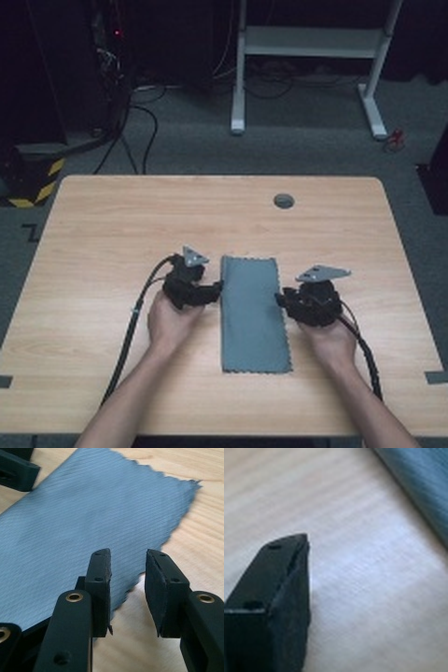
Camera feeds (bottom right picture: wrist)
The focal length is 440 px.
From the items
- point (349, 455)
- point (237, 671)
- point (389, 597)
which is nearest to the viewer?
point (237, 671)

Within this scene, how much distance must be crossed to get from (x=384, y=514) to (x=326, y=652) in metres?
0.04

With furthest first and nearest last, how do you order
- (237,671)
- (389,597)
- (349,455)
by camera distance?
1. (349,455)
2. (389,597)
3. (237,671)

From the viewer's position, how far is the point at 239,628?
69 millimetres

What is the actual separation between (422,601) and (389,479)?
39mm

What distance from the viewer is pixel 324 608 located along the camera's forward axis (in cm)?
11.0

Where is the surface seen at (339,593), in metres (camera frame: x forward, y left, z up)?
(0.112, -0.001, -0.008)

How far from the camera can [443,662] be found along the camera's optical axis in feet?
0.34

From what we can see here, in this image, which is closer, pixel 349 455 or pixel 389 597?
pixel 389 597

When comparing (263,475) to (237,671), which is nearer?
(237,671)

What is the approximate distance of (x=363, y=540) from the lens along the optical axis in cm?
11.9

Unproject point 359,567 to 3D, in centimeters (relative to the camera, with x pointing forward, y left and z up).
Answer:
(11.6, -0.6, -0.2)

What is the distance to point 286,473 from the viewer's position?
0.13 metres

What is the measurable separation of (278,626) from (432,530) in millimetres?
64

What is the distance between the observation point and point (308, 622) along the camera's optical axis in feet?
0.35

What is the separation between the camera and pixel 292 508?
0.406 ft

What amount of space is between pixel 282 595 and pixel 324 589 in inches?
1.53

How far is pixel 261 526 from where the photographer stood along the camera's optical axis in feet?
0.40

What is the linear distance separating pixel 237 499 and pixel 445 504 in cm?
5.8

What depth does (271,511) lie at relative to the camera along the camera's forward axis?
0.12m

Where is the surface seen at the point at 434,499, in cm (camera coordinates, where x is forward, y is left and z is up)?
(12.2, -2.8, 1.7)
